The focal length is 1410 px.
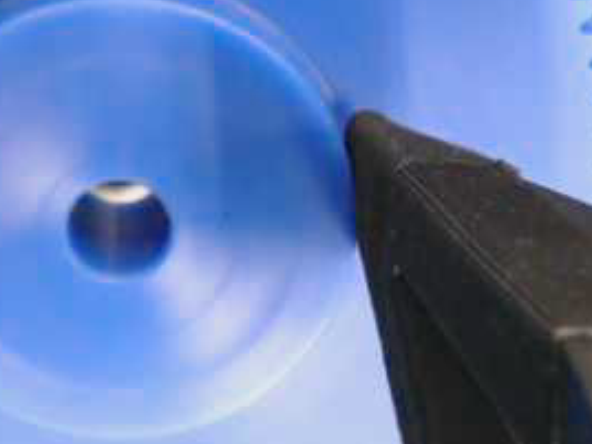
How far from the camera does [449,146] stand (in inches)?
5.73

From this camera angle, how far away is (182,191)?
158 mm

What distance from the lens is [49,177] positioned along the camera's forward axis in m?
0.156

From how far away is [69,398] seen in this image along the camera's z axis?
165 millimetres

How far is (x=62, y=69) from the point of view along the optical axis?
0.151 metres

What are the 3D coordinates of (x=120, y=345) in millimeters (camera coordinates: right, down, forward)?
(-20, 14, 164)

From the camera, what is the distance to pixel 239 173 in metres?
0.158

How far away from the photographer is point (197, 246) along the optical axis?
0.161 metres

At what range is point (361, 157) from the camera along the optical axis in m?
0.157

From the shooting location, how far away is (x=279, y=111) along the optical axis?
0.155 metres
